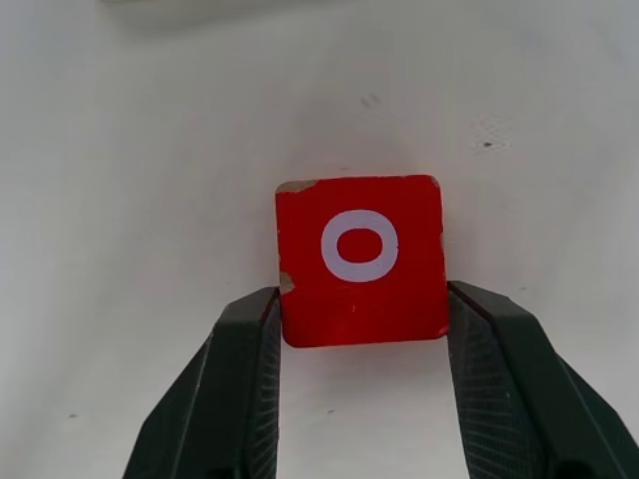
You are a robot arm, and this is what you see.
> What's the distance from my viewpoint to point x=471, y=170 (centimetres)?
12.0 cm
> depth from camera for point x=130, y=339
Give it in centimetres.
12.4 cm
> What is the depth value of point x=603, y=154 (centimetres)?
12.1 cm
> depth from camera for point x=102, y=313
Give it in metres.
0.125 m
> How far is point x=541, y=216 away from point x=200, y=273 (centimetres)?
8.1 cm
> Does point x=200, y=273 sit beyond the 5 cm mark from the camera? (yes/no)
yes
